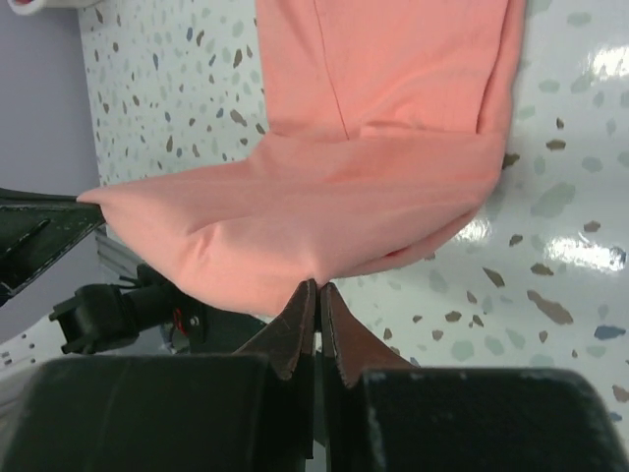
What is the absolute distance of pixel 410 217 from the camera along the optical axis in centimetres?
20.2

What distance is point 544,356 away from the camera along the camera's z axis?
0.262 metres

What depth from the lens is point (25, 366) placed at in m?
0.461

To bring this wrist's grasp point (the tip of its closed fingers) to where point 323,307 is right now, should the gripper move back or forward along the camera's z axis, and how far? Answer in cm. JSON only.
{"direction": "back", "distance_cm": 3.5}

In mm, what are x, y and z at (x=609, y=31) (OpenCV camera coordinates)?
(154, -113, 205)

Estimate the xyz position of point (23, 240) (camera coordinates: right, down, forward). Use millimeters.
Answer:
(-205, -1, 261)

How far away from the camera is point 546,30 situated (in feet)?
0.733

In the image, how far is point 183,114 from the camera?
0.493 m

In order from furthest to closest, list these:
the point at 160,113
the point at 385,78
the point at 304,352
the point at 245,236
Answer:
the point at 160,113
the point at 385,78
the point at 245,236
the point at 304,352

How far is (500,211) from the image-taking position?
0.860 feet

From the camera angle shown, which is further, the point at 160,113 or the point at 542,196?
the point at 160,113

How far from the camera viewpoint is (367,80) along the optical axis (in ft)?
0.978

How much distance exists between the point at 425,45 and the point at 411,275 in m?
0.172

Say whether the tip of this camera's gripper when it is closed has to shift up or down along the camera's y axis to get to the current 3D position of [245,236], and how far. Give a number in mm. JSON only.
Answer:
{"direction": "up", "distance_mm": 20}

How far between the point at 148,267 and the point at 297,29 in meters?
0.464

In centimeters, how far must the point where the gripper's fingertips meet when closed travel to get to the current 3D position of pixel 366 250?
3.4

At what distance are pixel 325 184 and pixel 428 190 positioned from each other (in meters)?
0.073

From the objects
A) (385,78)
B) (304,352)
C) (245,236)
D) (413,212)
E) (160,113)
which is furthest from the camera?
(160,113)

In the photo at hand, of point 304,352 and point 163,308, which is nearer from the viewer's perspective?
point 304,352

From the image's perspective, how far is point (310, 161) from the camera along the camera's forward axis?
1.022 ft

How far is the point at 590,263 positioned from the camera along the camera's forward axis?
9.19 inches

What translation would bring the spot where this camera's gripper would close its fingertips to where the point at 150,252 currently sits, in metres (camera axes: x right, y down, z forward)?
(-0.094, -0.012, 0.064)

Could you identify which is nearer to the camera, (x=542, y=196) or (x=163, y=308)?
(x=542, y=196)

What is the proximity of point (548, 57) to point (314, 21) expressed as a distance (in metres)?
0.182

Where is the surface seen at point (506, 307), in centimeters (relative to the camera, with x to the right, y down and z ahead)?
(13.1, 4.6, 27.2)

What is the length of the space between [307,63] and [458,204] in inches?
7.57

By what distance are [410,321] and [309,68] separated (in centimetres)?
23.2
